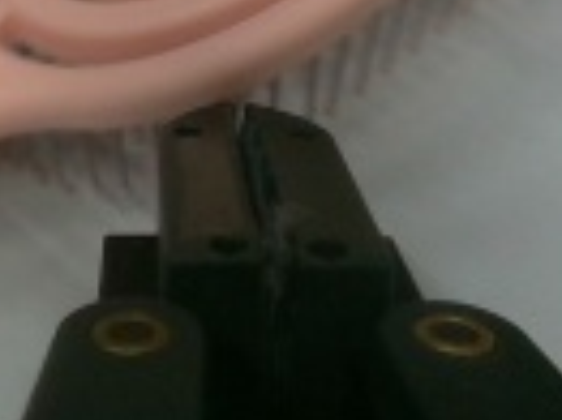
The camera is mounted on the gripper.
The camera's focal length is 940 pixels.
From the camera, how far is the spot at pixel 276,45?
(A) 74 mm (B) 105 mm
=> (B)
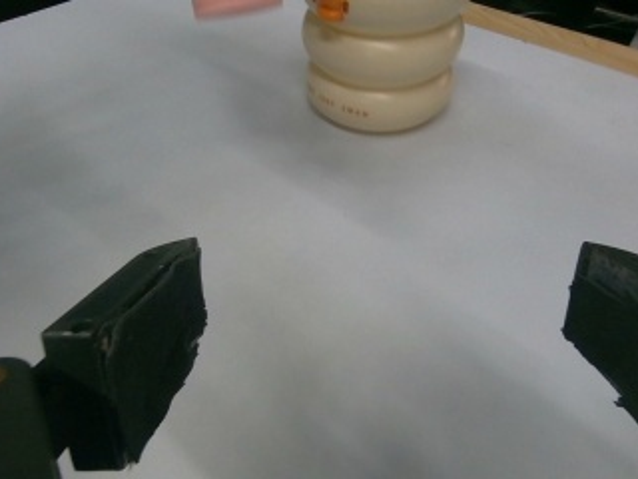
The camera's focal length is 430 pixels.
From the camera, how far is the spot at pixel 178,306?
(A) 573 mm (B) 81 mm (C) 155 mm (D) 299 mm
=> (B)
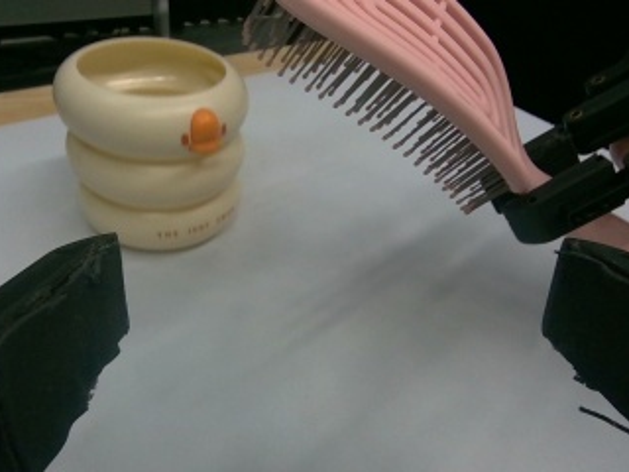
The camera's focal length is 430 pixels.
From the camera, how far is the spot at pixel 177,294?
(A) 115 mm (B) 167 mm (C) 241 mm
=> (C)
